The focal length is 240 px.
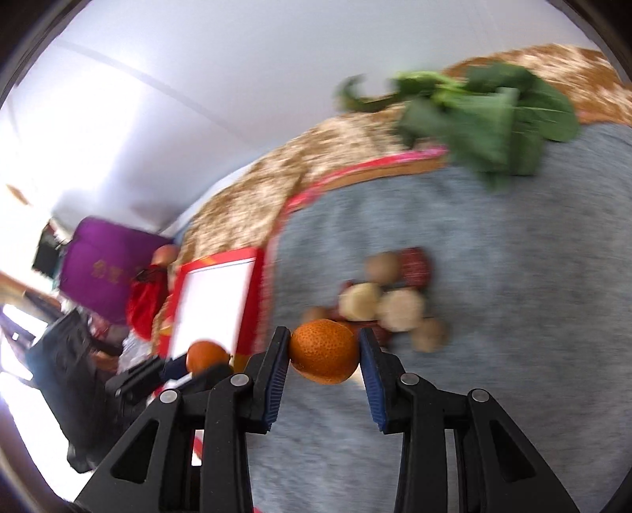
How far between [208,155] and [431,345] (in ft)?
1.54

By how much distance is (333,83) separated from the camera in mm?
236

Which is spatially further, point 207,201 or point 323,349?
point 207,201

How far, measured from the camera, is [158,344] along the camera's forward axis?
37.7 cm

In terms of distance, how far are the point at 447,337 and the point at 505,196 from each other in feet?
0.32

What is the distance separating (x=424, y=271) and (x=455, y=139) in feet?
0.28

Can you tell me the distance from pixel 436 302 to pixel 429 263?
2.7cm

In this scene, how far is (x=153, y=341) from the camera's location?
0.38 m

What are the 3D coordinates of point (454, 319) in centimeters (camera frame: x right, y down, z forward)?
(8.4, 3.1, 13.6)

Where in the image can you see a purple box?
(103, 264)

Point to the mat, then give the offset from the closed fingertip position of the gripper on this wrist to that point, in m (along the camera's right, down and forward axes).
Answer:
(494, 355), offset (0.099, 0.013, -0.019)

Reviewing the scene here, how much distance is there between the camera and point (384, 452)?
12.4cm

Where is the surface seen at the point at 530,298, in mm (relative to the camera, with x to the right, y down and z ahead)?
(121, 16, 103)

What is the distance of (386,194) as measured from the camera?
0.18 meters

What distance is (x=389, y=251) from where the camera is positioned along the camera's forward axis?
0.17m

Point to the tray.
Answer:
(213, 304)

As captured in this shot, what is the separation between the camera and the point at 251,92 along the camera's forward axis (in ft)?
0.83

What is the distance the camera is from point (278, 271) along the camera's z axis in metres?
0.24

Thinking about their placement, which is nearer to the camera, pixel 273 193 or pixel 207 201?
pixel 273 193

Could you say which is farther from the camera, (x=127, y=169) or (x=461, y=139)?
(x=127, y=169)
